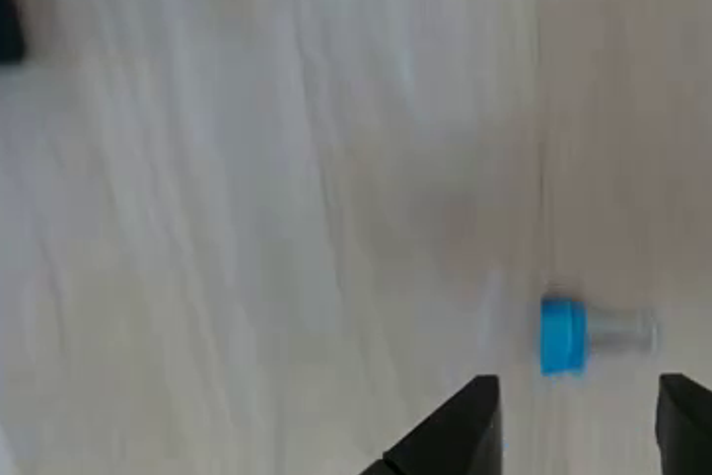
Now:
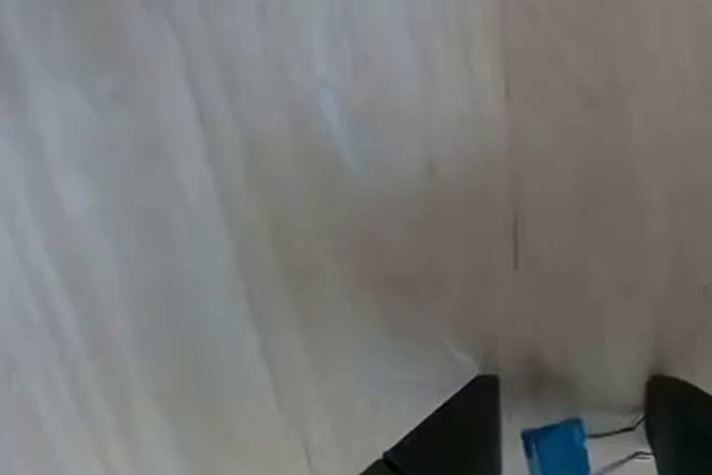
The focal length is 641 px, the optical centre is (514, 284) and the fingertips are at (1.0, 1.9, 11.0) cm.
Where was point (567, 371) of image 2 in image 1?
[580, 288]
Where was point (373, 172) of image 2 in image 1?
[437, 139]
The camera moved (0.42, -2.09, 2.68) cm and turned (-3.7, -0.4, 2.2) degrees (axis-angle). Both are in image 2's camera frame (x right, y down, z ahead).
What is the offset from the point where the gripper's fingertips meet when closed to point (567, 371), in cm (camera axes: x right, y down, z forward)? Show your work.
In image 1: (580, 288)
Lens distortion: small
Without the rotation = (580, 288) rotated by (3.7, 0.4, -2.2) degrees = (584, 244)
Parallax in y = 244 − 371 = -127 px
Pixels from centre = 244 − 284 = -40 px
Depth = (focal length × move down − pixels from centre × move ahead) ÷ parallax = (641 × (-2.09) − (-40) × 2.68) ÷ (-127) = (-1339.69 − (-107.2)) ÷ (-127) = -1232.49 ÷ (-127) = 9.7 cm
Right of the camera = (x − centre x) × depth ÷ focal length = (567 − 514) × 9.7 ÷ 641 = 0.8 cm
Down from the camera = (y − centre y) × depth ÷ focal length = (371 − 284) × 9.7 ÷ 641 = 1.3 cm
From the fingertips = (right, down, depth) − fingertips = (0.8, 1.3, 9.7) − (1.0, 1.9, 11.0) = (-0.2, -0.6, -1.3) cm
If I closed now, would that point be between the fingertips? yes
